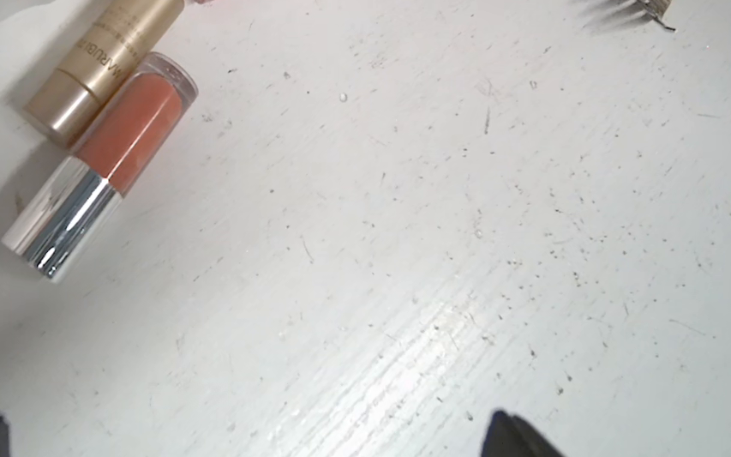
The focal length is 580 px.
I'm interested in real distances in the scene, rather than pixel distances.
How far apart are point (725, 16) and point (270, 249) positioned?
0.280 metres

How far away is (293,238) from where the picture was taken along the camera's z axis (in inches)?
8.48

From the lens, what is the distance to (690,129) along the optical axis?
0.316 metres

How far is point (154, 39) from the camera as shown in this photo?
0.184 metres

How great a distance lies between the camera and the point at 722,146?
1.064ft

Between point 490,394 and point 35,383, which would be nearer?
point 35,383

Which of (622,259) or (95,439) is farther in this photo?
(622,259)

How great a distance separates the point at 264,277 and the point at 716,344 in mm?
212

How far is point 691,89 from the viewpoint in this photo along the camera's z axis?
31.9 cm

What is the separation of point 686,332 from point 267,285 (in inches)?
7.65

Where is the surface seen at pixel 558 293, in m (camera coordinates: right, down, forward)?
(0.075, 0.022, 0.269)

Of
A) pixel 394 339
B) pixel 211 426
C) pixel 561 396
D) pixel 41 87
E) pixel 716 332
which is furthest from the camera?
pixel 716 332

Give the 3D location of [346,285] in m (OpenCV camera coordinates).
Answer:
(-0.009, 0.018, 0.224)

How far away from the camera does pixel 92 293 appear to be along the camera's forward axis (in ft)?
0.597

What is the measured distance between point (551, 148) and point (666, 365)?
9.7cm

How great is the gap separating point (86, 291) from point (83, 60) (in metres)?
0.071

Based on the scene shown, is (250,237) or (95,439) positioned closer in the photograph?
(95,439)

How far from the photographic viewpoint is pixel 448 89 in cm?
25.3

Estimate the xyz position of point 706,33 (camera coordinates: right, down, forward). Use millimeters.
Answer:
(173, -98, 330)

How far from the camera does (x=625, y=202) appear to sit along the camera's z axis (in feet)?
0.955

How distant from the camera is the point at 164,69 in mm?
192

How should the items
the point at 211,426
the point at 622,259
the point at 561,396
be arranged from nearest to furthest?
the point at 211,426 < the point at 561,396 < the point at 622,259
